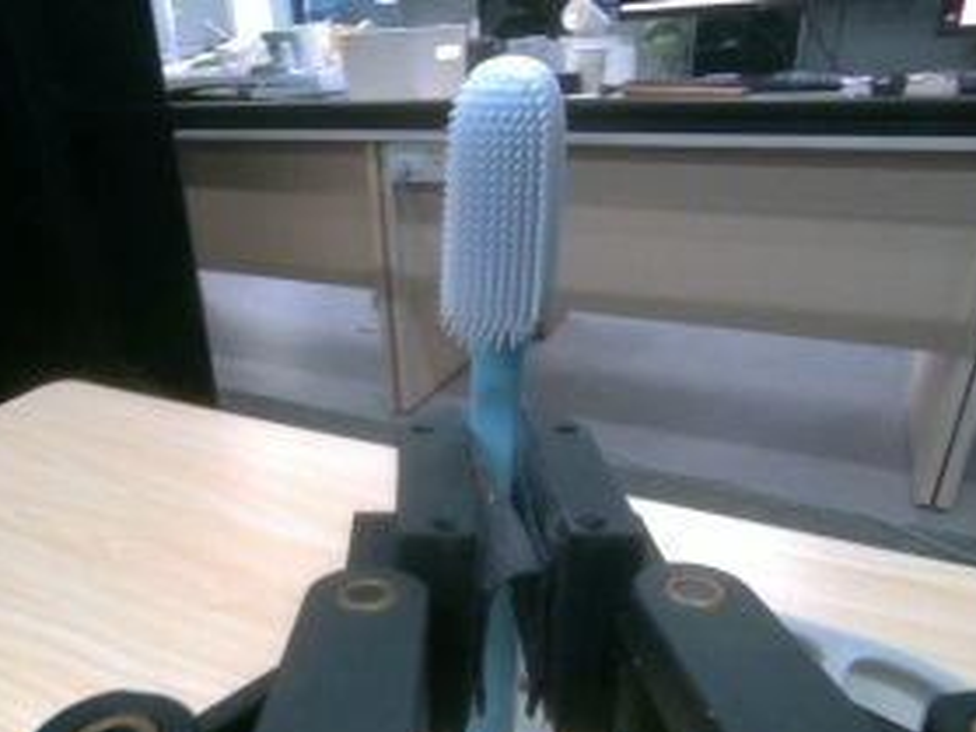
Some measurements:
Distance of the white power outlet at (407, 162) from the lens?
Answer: 64.2 in
